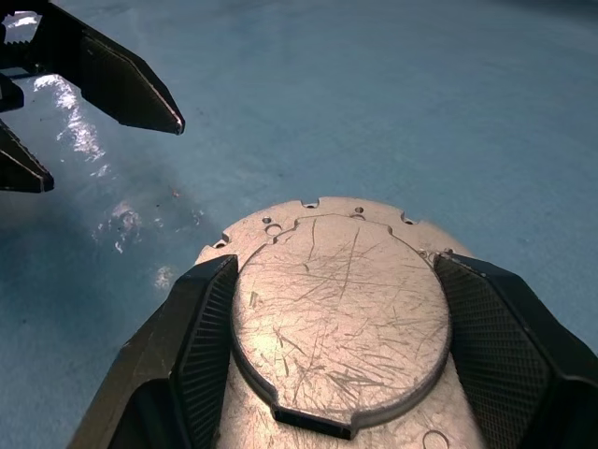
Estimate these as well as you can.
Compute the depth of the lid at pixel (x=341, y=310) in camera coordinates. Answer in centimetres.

9.1 centimetres

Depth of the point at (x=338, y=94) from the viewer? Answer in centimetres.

30.2 centimetres

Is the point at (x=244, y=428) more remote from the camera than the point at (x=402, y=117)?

no

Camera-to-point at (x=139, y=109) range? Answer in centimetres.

14.7 centimetres

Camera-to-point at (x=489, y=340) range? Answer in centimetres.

7.4 centimetres

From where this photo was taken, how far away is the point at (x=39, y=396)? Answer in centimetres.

12.9 centimetres

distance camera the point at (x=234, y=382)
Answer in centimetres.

8.4 centimetres

